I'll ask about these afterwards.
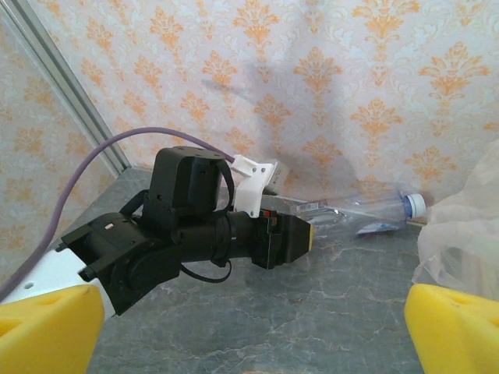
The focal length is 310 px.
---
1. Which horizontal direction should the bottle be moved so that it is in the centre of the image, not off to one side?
left
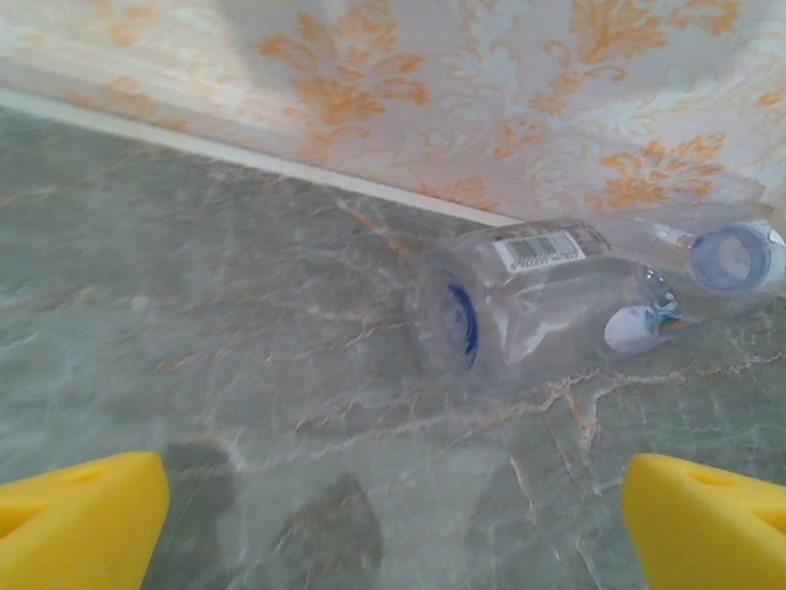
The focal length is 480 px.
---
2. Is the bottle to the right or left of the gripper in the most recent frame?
right
